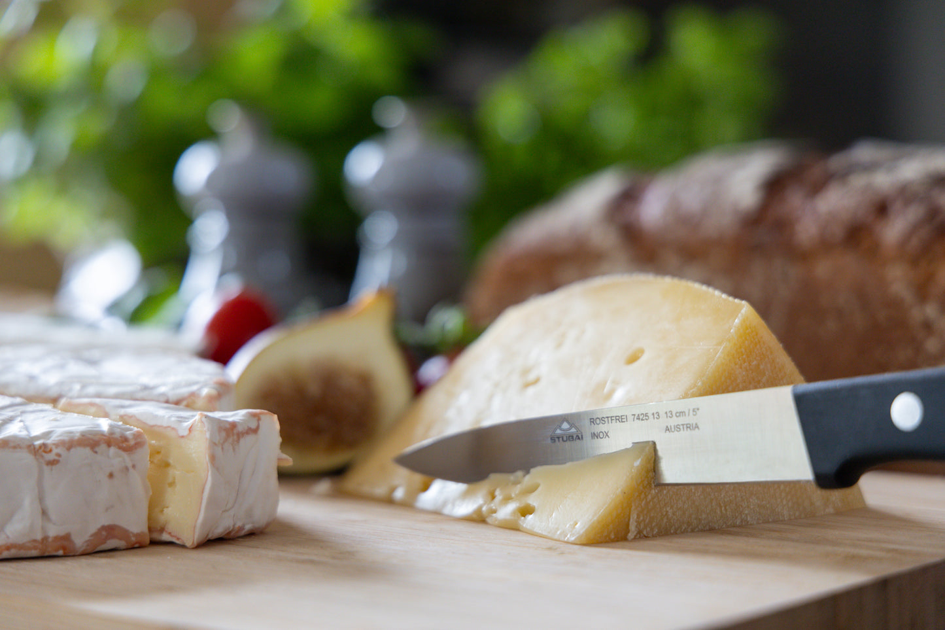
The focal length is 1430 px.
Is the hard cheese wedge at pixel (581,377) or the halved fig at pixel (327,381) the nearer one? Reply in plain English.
When the hard cheese wedge at pixel (581,377) and the halved fig at pixel (327,381) are compared by distance to the camera, the closer is the hard cheese wedge.

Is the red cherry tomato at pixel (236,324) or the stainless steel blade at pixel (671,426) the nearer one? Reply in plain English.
When the red cherry tomato at pixel (236,324) and the stainless steel blade at pixel (671,426) are compared by distance to the camera, the closer is the stainless steel blade.

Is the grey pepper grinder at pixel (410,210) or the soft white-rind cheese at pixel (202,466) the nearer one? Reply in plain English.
When the grey pepper grinder at pixel (410,210) and the soft white-rind cheese at pixel (202,466) are compared by distance to the camera, the closer is the soft white-rind cheese.

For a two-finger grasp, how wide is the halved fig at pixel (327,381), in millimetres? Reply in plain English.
A gripper closing on the halved fig at pixel (327,381) needs an opening of about 51 mm.

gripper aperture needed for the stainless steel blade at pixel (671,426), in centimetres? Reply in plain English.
The width across the stainless steel blade at pixel (671,426) works out to 2.2 cm.

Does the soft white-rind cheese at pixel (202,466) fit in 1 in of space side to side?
Nope.

